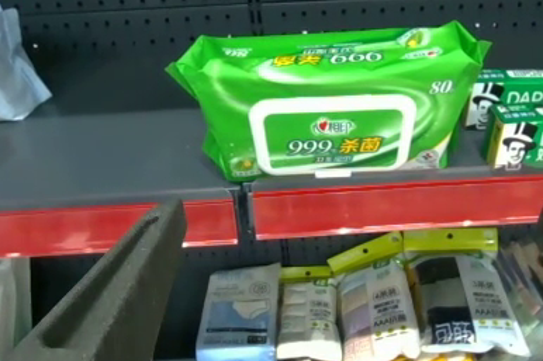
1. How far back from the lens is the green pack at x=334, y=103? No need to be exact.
12 in
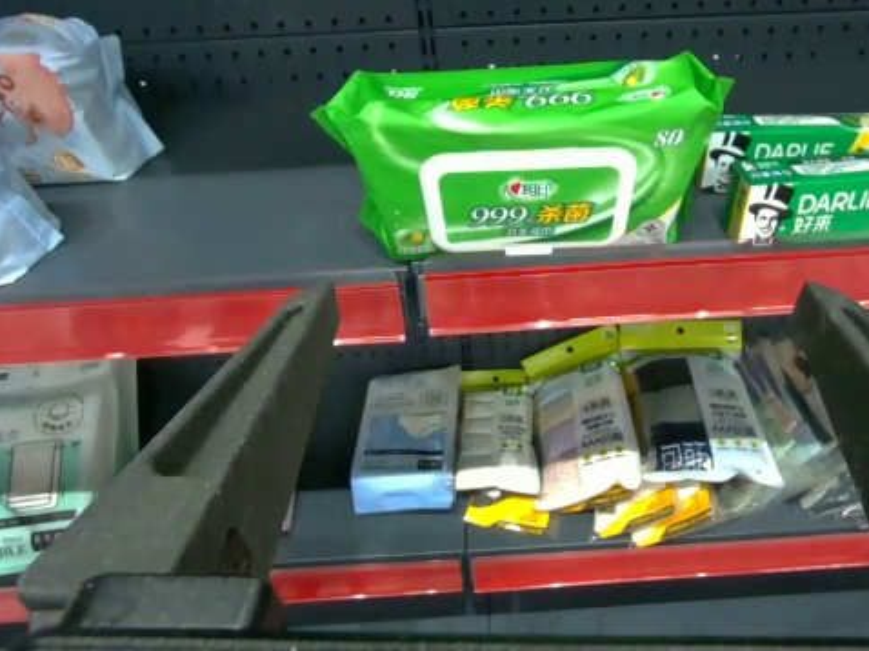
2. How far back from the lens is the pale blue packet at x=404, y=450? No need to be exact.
28 in
